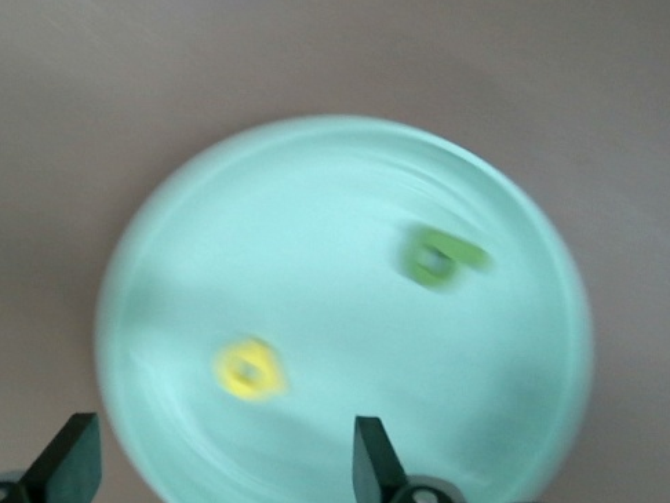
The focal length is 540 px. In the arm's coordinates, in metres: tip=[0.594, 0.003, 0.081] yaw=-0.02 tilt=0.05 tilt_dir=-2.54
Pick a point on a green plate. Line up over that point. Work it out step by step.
Green plate: at (345, 185)
Spot straight below the gripper: (247, 350)
Gap right in the picture ≈ 0.043 m
Gap up in the picture ≈ 0.074 m
Picture right, in the arm's axes = (cos(yaw), sin(yaw)) = (cos(-0.02), sin(-0.02)) = (1.000, -0.020)
Picture up, in the arm's axes = (-sin(yaw), cos(yaw)) = (0.020, 1.000)
Move = gap right × picture right + gap up × picture up = 0.043 × (1.000, -0.020) + 0.074 × (0.020, 1.000) = (0.044, 0.073) m
Target = tip + move = (0.594, 0.003) + (0.044, 0.073) = (0.638, 0.076) m
Distance to move = √(0.044² + 0.073²) = 0.085 m
Lined up already (within 0.02 m)? 0.085 ≥ 0.02, so no
